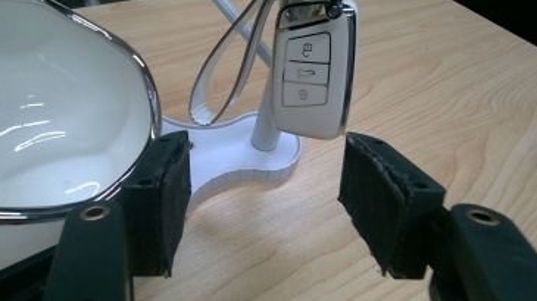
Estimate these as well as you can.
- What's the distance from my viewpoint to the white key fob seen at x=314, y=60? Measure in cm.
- 14.4 cm
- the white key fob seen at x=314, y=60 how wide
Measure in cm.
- 3.8 cm
